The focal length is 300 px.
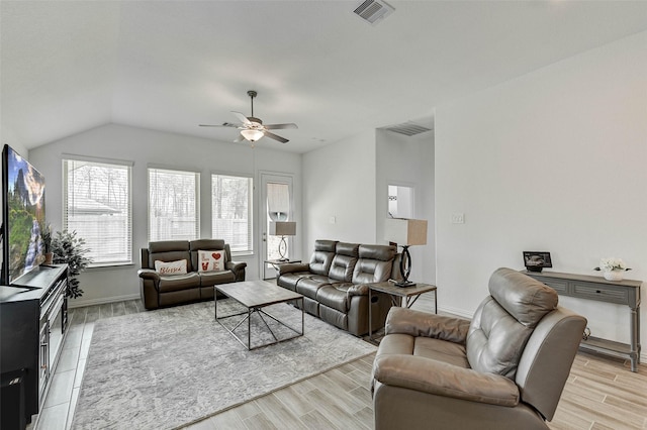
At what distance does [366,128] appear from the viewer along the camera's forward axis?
5.47 meters

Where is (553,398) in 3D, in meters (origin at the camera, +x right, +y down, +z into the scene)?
(1.02, 0.81, 1.33)

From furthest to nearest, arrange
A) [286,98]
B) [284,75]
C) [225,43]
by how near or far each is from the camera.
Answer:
[286,98] > [284,75] > [225,43]

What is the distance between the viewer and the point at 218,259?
527 cm

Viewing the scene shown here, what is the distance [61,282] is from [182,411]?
229cm

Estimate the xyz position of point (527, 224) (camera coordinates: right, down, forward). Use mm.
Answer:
(2359, 111, 3480)

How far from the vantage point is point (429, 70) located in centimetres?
334

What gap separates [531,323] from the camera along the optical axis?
4.84 ft

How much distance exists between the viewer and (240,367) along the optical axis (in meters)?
2.71

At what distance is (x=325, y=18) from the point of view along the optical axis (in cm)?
246

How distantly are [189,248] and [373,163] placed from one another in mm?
3592

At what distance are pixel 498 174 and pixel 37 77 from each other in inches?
192

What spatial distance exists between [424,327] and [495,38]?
8.73ft

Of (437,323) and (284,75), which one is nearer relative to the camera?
(437,323)

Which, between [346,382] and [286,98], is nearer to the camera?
[346,382]

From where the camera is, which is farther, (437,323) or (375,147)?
(375,147)

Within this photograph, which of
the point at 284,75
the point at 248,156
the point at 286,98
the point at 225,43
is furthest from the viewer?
the point at 248,156

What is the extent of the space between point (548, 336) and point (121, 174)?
596 cm

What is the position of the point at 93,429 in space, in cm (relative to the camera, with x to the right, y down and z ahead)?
(-147, 138, 192)

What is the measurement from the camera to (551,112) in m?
3.29

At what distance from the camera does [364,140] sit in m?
5.62

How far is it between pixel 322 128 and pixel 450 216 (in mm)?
2649

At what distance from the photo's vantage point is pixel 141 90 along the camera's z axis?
3.77 metres
